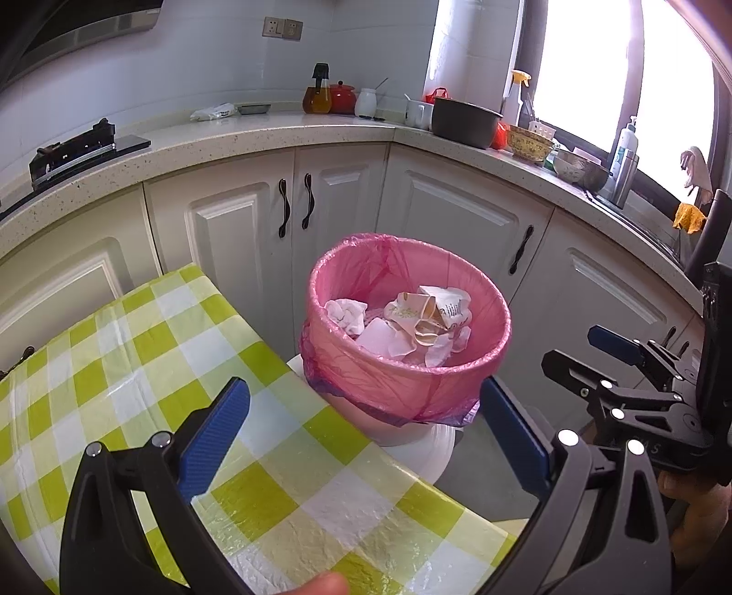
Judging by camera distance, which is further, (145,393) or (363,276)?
(363,276)

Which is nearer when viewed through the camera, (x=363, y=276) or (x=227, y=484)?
(x=227, y=484)

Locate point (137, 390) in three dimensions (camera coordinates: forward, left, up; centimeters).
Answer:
(22.5, 25.1, -9.8)

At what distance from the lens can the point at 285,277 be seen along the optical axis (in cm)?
65.8

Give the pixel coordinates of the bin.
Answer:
(407, 362)

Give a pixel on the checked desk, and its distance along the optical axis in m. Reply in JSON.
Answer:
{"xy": [137, 366], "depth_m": 0.246}

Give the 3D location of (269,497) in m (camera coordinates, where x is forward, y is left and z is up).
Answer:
(0.185, 0.080, -0.164)

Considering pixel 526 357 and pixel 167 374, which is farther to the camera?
pixel 526 357

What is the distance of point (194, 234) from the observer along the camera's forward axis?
0.413 m

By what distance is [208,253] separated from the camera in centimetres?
45.7

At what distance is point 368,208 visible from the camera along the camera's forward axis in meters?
0.760

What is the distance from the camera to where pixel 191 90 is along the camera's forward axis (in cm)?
59.2

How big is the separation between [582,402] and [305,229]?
866 mm

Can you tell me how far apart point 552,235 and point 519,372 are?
1.315ft

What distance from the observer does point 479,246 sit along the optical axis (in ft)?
2.095

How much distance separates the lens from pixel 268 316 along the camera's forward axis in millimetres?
680

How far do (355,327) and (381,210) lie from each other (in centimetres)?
51.7

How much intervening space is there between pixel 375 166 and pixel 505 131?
445mm

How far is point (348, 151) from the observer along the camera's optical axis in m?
0.580
